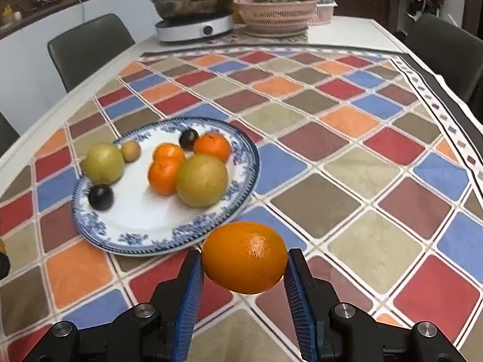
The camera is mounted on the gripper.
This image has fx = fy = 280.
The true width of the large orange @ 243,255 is 3.5 centimetres.
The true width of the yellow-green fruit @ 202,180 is 4.7 centimetres.
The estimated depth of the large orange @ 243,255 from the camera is 10.5 centimetres.
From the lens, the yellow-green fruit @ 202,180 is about 24.9 centimetres away.
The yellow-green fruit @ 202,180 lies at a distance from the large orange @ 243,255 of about 15.1 centimetres.
